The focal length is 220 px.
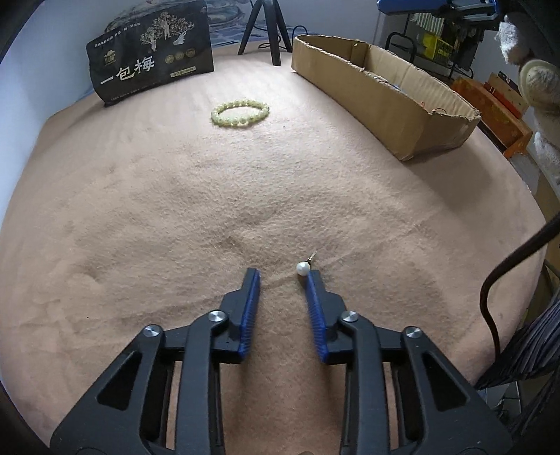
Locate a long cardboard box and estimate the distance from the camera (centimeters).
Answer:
(385, 94), 15.5 centimeters

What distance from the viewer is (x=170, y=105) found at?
0.232 metres

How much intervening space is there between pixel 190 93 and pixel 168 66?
108mm

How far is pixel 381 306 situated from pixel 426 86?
331mm

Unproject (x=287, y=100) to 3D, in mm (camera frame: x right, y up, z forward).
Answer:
(7, 144, 231)

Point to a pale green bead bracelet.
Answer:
(239,111)

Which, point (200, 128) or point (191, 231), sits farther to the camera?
point (200, 128)

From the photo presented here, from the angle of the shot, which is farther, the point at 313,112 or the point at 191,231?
the point at 313,112

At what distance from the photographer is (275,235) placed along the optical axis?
138mm

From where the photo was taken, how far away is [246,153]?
0.177 m

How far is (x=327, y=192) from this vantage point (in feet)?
0.514

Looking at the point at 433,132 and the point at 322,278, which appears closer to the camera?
the point at 322,278

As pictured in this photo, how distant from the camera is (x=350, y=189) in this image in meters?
0.160

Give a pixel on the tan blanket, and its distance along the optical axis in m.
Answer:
[174, 217], 0.143 m

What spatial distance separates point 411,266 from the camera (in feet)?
0.420

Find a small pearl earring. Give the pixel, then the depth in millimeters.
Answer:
(303, 268), 121 millimeters

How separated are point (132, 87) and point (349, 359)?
457mm

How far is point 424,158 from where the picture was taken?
190 millimetres

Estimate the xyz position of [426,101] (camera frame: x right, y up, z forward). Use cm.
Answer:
(22.8, 18.8, 24.3)

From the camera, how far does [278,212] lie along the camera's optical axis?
0.147 metres

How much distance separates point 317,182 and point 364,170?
4.7cm

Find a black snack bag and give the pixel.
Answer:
(151, 53)
